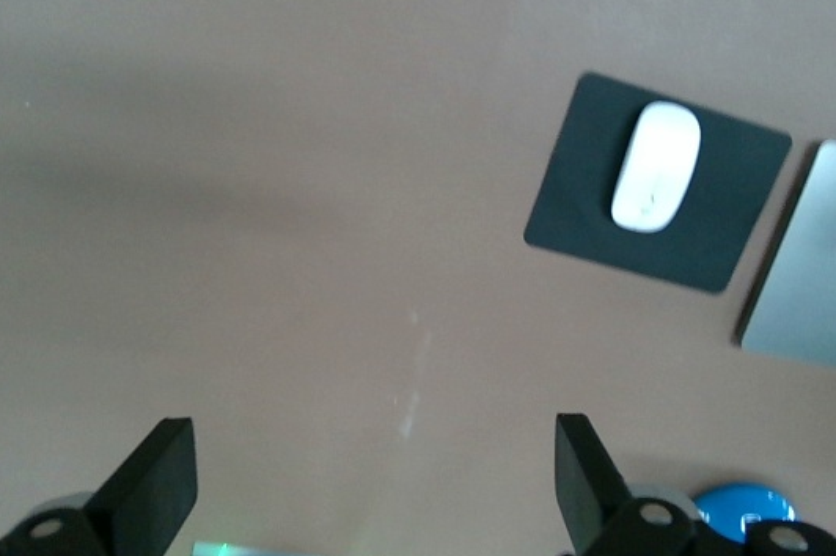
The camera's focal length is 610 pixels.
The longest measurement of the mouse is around 115 millimetres.
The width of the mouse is 63 millimetres.
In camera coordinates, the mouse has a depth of 518 millimetres.
